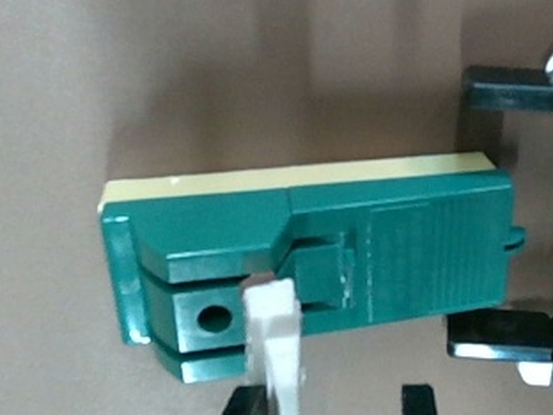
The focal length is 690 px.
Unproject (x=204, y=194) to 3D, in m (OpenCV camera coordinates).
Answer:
(-0.020, -0.004, 0.202)

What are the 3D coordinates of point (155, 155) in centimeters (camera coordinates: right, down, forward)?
(-3.5, -1.6, 21.3)

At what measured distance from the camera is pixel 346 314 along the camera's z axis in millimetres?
208

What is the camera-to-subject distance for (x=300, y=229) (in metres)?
0.193

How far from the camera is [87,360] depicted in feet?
0.801

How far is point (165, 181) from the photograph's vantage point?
0.696ft

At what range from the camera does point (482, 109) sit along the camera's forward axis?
0.633ft

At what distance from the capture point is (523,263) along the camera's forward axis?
24.1 cm

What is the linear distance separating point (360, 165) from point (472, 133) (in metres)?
0.039

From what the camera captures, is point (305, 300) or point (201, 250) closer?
point (201, 250)

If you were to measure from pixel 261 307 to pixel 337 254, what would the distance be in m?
0.048

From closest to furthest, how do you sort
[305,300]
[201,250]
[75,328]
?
[201,250] < [305,300] < [75,328]

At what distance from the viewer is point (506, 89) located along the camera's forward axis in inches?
7.38

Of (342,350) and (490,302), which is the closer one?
(490,302)

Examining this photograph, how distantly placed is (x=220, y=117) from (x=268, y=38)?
2.8 centimetres

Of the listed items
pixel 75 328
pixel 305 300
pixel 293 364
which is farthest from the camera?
pixel 75 328

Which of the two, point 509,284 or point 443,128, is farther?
point 509,284

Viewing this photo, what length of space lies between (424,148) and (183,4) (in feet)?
0.279

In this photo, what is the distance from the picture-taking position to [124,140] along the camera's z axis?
0.691ft

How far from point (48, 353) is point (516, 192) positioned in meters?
0.165

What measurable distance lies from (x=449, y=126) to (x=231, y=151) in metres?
0.069

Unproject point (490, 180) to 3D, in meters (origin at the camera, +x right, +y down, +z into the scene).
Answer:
(0.064, -0.008, 0.199)

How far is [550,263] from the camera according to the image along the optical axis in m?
0.242
